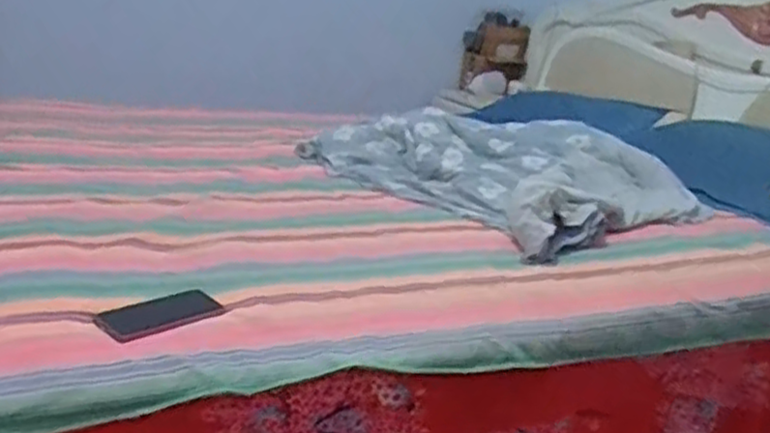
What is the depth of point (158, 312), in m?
1.021
